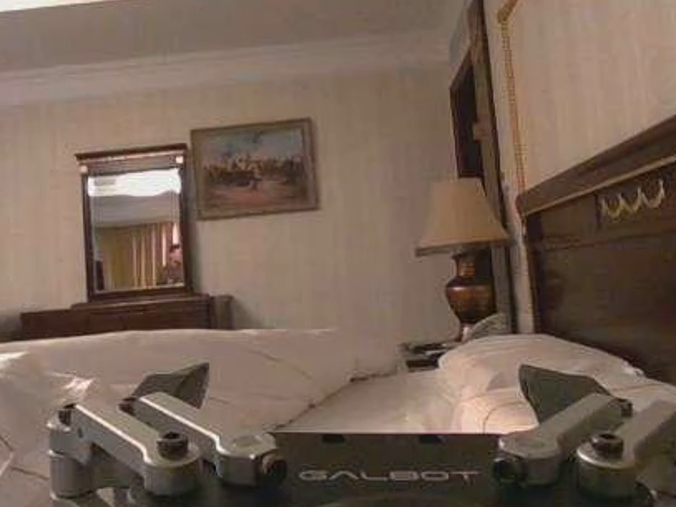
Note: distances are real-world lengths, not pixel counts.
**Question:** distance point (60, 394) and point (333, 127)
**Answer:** 3.35 m

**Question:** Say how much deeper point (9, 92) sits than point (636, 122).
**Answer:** 2.70 m

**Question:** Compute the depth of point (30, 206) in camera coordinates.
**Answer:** 4.17 m

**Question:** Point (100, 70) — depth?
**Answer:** 4.18 m

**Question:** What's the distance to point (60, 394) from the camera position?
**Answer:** 0.97 m

